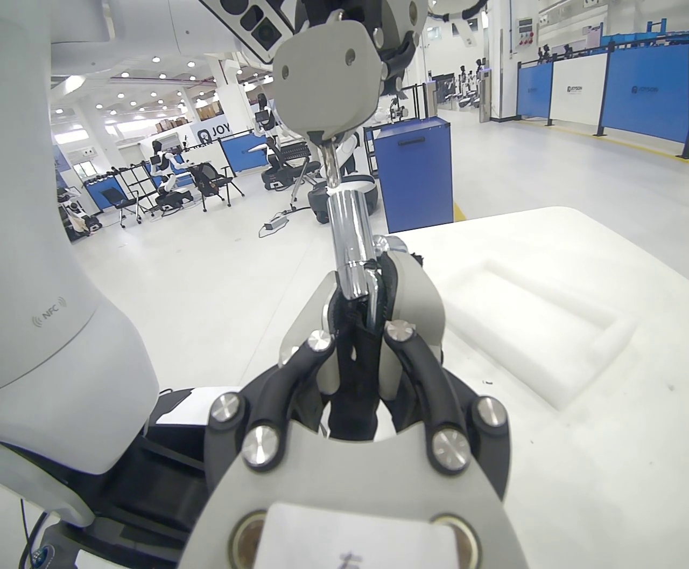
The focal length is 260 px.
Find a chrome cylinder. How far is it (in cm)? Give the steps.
Location: (352, 237)
Opposite edges: (334, 246), (373, 240)
Span in the image = √((373 - 334)² + (246 - 240)²) = 39 px
Actual span ≈ 1.7 cm
Distance from the camera = focal length × actual span / span in the image = 260 × 1.7 / 39 = 11.3 cm
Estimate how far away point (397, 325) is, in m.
0.090
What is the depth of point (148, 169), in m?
5.130
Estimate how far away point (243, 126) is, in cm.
580.4
